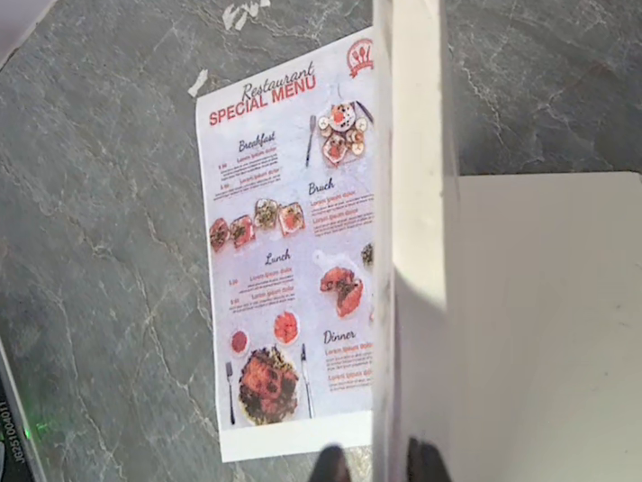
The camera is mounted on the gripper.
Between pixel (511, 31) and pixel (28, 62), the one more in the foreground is pixel (511, 31).
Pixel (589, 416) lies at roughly 27.0 centimeters from the camera.
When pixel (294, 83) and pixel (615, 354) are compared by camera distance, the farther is pixel (294, 83).
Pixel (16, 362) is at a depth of 46.6 centimeters.
